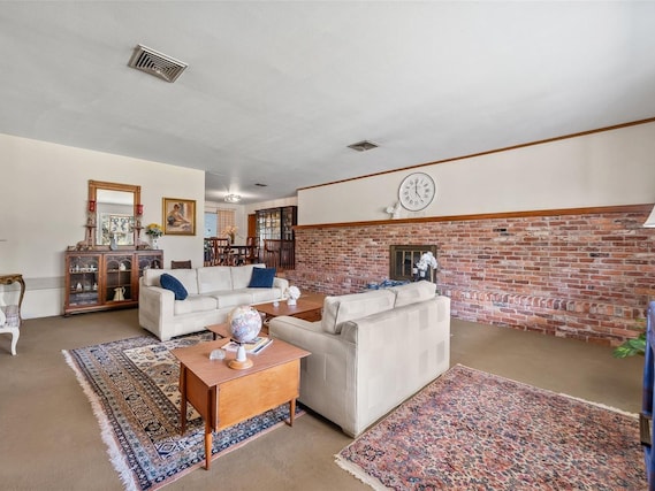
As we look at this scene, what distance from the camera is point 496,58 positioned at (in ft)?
7.54

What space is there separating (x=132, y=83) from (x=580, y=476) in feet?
13.1

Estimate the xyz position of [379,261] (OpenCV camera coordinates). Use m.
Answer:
(0.95, 0.30, 5.80)

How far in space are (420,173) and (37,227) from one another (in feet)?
19.4

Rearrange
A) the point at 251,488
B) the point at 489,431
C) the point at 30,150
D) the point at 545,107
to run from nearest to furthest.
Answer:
the point at 251,488 < the point at 489,431 < the point at 545,107 < the point at 30,150

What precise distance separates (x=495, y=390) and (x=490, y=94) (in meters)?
2.53

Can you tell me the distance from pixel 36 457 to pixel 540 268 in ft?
16.5

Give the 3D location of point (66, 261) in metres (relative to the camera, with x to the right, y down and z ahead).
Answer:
(-3.71, 0.23, 4.19)

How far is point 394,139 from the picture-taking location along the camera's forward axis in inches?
160

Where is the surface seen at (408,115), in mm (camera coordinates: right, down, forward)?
(849, -1383, 3321)

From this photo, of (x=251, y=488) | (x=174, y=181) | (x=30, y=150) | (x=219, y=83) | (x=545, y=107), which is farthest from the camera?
(x=174, y=181)

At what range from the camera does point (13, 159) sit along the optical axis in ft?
13.0

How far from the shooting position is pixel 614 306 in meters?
3.62

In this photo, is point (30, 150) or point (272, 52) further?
point (30, 150)

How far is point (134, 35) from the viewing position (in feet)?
6.44

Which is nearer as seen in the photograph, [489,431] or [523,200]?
[489,431]

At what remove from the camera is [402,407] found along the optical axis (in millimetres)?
2140

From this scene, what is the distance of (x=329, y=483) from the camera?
58.2 inches

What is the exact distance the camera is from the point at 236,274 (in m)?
4.65

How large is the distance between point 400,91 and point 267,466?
295 cm

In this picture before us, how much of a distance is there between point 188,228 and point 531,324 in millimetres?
5651

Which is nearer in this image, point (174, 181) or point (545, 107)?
point (545, 107)

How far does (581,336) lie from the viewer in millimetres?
3800
